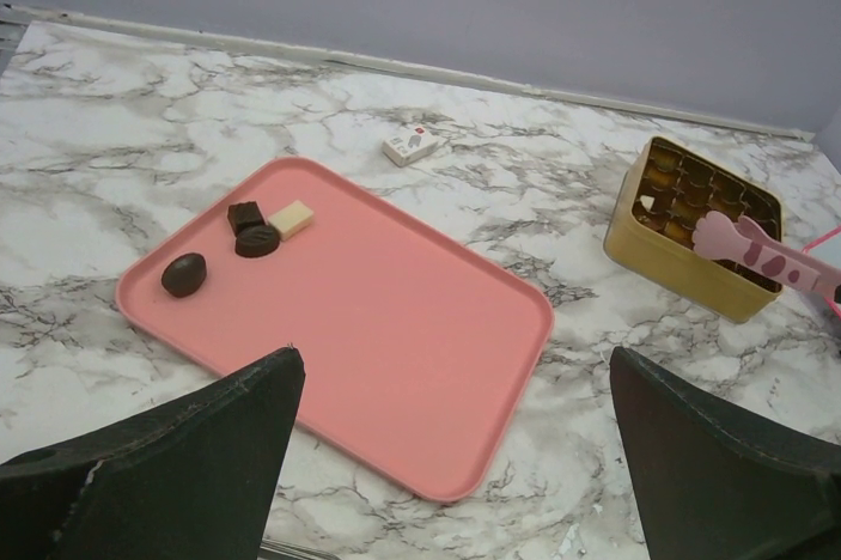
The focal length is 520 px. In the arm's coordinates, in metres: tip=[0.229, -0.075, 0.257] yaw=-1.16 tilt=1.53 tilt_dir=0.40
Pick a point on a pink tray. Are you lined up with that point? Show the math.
Pink tray: at (416, 326)
Spot straight below the gripper: (362, 545)
Gap right in the image ≈ 0.023 m
Gap up in the image ≈ 0.173 m
Image right, in the arm's axes = (cos(yaw), sin(yaw)) = (cos(-1.16), sin(-1.16)) = (0.399, -0.917)
Image up, in the arm's axes = (-sin(yaw), cos(yaw)) = (0.917, 0.399)
Move = gap right · image right + gap up · image up = 0.023 · (0.399, -0.917) + 0.173 · (0.917, 0.399) = (0.168, 0.048) m
Target = tip + move = (0.229, -0.075) + (0.168, 0.048) = (0.397, -0.027) m
Distance to move = √(0.168² + 0.048²) = 0.175 m
Lined up (within 0.02 m)? 0.175 ≥ 0.02, so no
